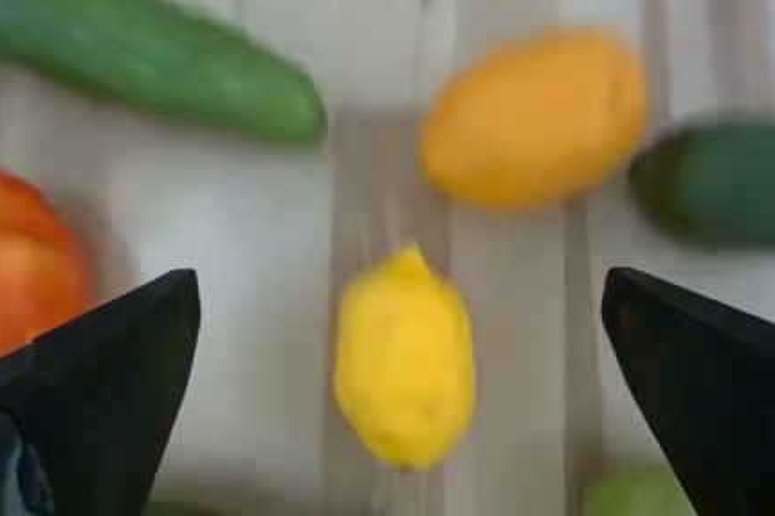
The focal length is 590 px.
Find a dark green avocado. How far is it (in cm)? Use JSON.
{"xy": [756, 181], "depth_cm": 18.6}
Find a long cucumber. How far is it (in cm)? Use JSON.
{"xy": [92, 33], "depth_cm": 19.6}
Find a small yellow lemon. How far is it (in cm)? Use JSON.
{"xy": [406, 354], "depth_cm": 16.7}
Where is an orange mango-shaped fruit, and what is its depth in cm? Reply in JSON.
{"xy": [536, 116], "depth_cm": 18.3}
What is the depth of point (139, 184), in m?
0.225
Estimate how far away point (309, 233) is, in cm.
22.3
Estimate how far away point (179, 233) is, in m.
0.223
